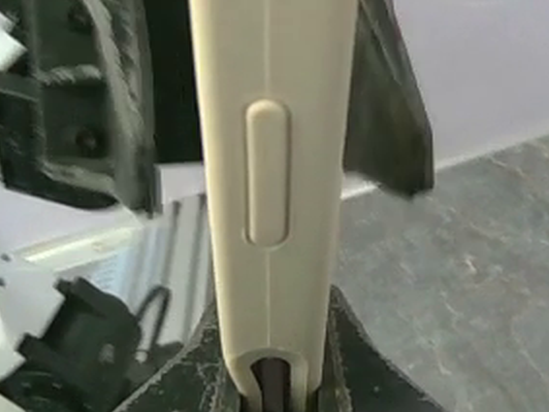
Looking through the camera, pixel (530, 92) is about 28.9 inches away.
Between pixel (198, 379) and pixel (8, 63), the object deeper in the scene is pixel (8, 63).
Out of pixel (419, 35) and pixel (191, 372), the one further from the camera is pixel (419, 35).
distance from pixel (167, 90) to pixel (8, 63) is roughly 5.9 inches
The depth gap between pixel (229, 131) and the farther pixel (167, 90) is 5.3 inches.
